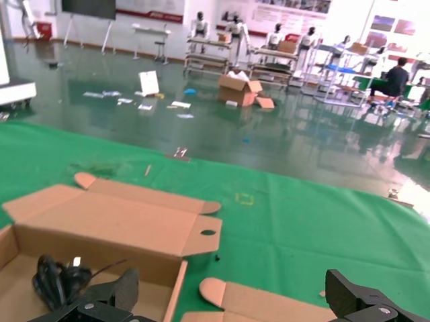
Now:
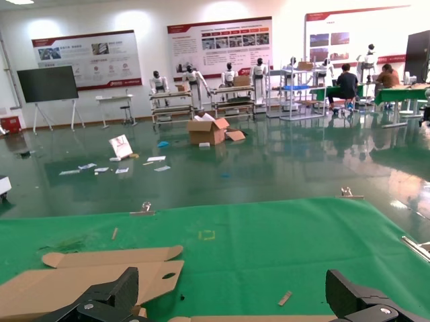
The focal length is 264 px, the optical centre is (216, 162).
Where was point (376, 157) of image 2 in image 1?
[399, 164]
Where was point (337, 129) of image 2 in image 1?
[368, 125]
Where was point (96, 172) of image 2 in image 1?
[119, 102]
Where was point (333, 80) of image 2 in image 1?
[382, 72]
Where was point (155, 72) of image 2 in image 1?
[200, 13]
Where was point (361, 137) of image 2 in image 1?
[390, 140]
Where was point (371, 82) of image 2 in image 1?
[422, 85]
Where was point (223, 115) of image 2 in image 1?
[256, 78]
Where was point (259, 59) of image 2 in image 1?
[312, 28]
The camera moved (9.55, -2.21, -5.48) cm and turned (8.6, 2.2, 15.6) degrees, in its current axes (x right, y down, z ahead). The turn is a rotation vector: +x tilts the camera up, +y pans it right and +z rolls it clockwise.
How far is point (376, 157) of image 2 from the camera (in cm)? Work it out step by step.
In image 1: (399, 164)
Lens distortion: small
With the camera's turn undone = (399, 164) rotated by (-8.6, -2.2, -15.6) degrees = (383, 156)
Disparity in x = 383 - 376 = 7 px, too small to triangulate
Depth ~ 347.5 cm
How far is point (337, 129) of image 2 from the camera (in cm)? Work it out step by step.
In image 1: (368, 125)
Lens distortion: small
With the camera's turn undone = (368, 125) rotated by (-8.6, -2.2, -15.6) degrees = (342, 128)
Disparity in x = 342 - 337 = 5 px, too small to triangulate
Depth ~ 504.3 cm
